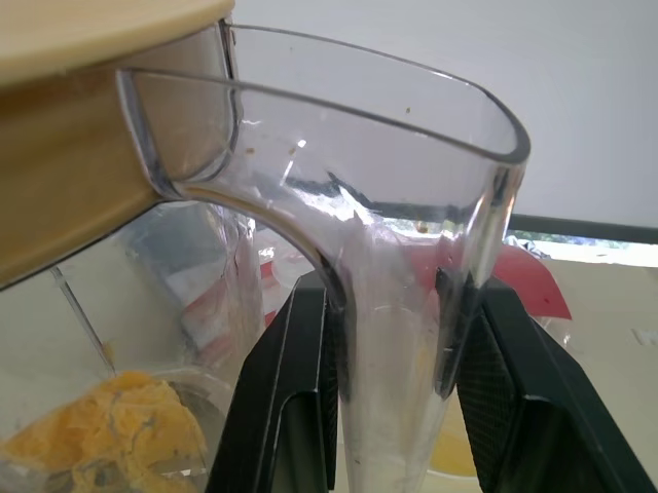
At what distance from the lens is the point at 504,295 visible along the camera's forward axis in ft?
0.24

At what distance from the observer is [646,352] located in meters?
0.40

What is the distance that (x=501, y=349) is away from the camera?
64 millimetres

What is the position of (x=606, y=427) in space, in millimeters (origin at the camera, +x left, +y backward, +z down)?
(-41, -58, 26)

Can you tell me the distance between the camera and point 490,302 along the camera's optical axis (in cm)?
7.2

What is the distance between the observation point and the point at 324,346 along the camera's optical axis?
66mm

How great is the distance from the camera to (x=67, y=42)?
0.07 m

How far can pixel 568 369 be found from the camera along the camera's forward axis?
0.06 meters

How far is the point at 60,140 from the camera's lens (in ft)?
0.23

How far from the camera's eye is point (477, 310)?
72mm
